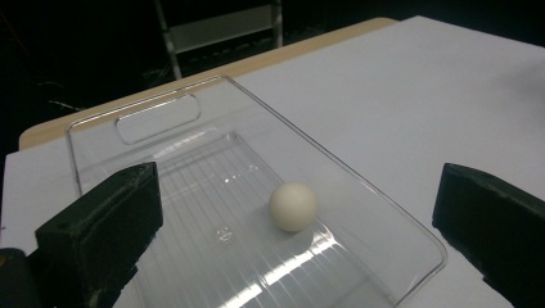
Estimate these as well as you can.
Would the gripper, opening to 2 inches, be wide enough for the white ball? Yep.
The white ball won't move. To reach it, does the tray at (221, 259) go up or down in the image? Up.
